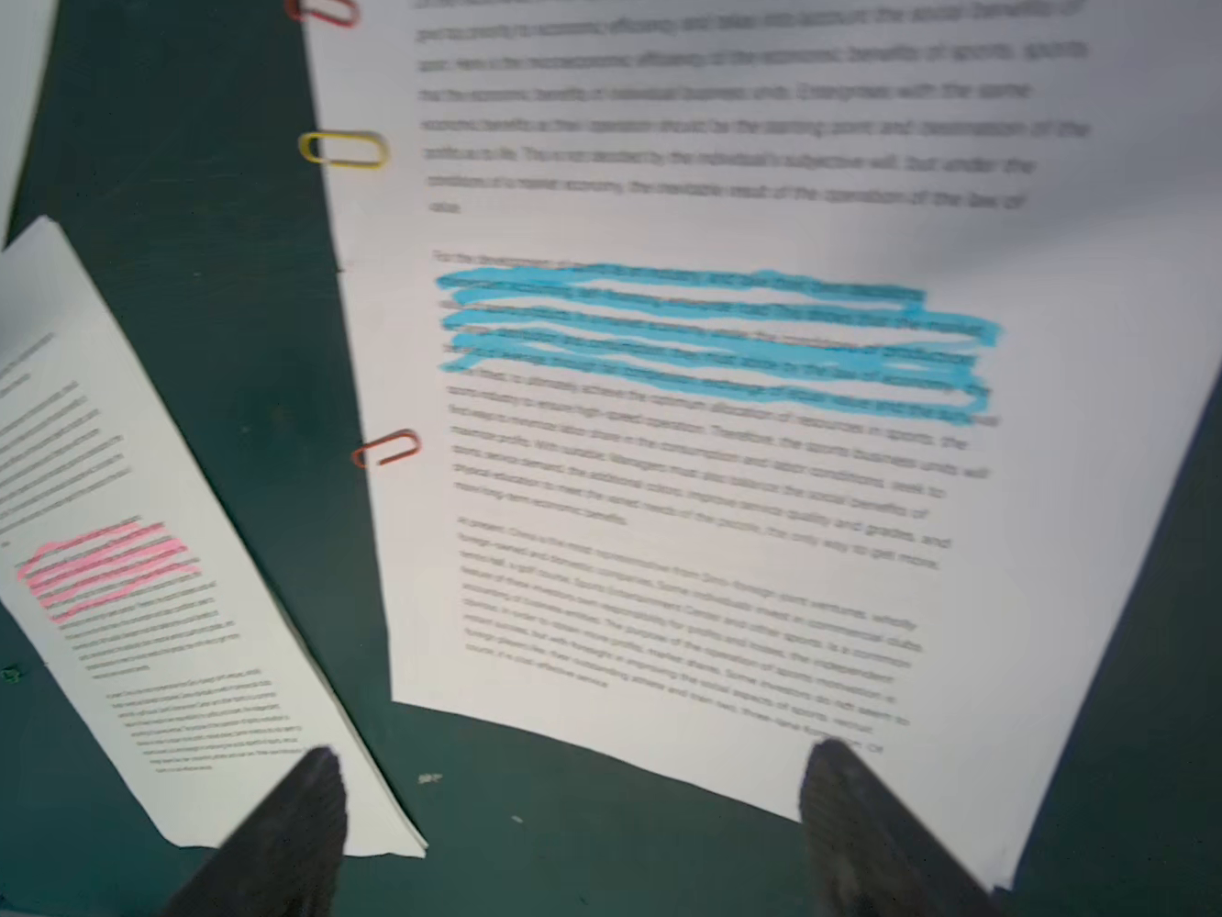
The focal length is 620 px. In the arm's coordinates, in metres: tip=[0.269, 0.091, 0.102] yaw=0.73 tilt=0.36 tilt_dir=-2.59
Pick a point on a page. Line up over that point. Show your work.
Page: at (802, 240)
Going straight down, the gripper lands at: (683, 492)
Error right in the picture ≈ 0.022 m
Error up in the picture ≈ 0.066 m
Picture right, in the arm's axes = (cos(yaw), sin(yaw)) = (cos(0.73), sin(0.73)) = (0.745, 0.667)
Picture up, in the arm's axes = (-sin(yaw), cos(yaw)) = (-0.667, 0.745)
Move = error right × picture right + error up × picture up = 0.022 × (0.745, 0.667) + 0.066 × (-0.667, 0.745) = (-0.028, 0.064) m
Target = tip + move = (0.269, 0.091) + (-0.028, 0.064) = (0.241, 0.155) m
Distance to move = √((-0.028)² + 0.064²) = 0.070 m
Lined up to begin with (within 0.02 m)? 0.070 ≥ 0.02, so no
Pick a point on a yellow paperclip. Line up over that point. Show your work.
Yellow paperclip: at (368, 137)
Going straight down, the gripper lands at: (683, 492)
Error right in the picture ≈ -0.095 m
Error up in the picture ≈ 0.088 m
Picture right, in the arm's axes = (cos(yaw), sin(yaw)) = (cos(0.73), sin(0.73)) = (0.745, 0.667)
Picture up, in the arm's axes = (-sin(yaw), cos(yaw)) = (-0.667, 0.745)
Move = error right × picture right + error up × picture up = -0.095 × (0.745, 0.667) + 0.088 × (-0.667, 0.745) = (-0.129, 0.002) m
Target = tip + move = (0.269, 0.091) + (-0.129, 0.002) = (0.140, 0.093) m
Distance to move = √((-0.129)² + 0.002²) = 0.129 m
Lined up to begin with (within 0.02 m)? 0.129 ≥ 0.02, so no
